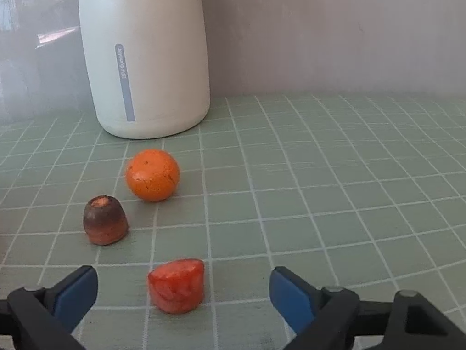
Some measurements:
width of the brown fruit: 3.0 cm
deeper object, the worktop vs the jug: The jug
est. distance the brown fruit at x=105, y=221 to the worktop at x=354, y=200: 18.3 cm
